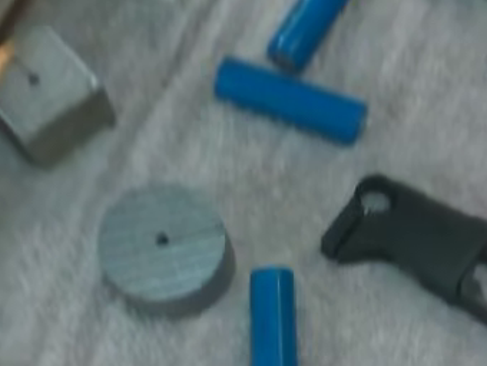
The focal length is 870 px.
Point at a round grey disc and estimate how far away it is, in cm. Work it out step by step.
Position in the image: (166, 256)
Endpoints: (99, 250), (232, 250)
Size in pixels = 232 - 99 = 133 px
Real size: about 5.1 cm
Distance from the camera = focal length * real size / size in pixels = 870 * 5.1 / 133 = 33.4 cm
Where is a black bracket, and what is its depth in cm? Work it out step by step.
Position in the image: (396, 224)
Endpoints: (431, 291), (466, 214)
Size in pixels = sqrt((466 - 431)^2 + (291 - 214)^2) = 85 px
Real size: about 3.4 cm
Distance from the camera = focal length * real size / size in pixels = 870 * 3.4 / 85 = 34.8 cm
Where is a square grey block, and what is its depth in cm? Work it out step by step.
Position in the image: (47, 101)
Endpoints: (3, 125), (84, 65)
Size in pixels = sqrt((84 - 3)^2 + (125 - 65)^2) = 101 px
Real size: about 4.0 cm
Distance from the camera = focal length * real size / size in pixels = 870 * 4.0 / 101 = 34.5 cm
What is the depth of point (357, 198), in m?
0.36
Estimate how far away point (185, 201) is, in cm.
33.9
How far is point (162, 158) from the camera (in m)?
0.38
